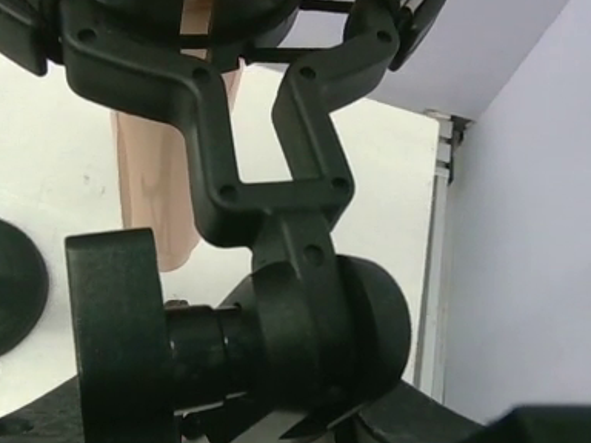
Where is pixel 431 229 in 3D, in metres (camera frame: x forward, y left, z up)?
(0.519, -0.113, -0.007)

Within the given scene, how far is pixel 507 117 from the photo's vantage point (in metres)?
0.532

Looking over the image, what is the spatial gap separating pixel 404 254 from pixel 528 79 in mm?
176

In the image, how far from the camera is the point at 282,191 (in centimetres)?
9.8

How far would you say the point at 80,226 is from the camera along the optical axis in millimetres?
437

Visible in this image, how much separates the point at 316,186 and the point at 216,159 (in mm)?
17

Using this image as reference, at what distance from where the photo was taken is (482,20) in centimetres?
50.5

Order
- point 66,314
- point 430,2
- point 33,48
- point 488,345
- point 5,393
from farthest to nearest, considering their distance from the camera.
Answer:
point 488,345
point 66,314
point 5,393
point 430,2
point 33,48

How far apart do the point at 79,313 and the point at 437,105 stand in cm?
55.3

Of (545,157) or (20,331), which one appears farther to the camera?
(545,157)

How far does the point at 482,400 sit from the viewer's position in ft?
1.412

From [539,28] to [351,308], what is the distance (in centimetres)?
48.5

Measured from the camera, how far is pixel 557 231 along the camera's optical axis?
405 mm

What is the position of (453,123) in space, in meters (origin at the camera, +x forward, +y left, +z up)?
(0.591, -0.149, 0.092)

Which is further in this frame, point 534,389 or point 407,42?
point 534,389

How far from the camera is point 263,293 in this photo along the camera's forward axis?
82mm

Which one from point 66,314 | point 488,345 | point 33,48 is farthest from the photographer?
point 488,345

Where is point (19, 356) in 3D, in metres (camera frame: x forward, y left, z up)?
(0.381, 0.181, -0.088)

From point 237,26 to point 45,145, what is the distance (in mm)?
378

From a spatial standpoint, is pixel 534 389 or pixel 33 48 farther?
pixel 534 389

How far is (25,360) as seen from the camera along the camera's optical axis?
14.95 inches

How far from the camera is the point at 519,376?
1.310 ft

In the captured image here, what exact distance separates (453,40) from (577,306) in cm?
26.2
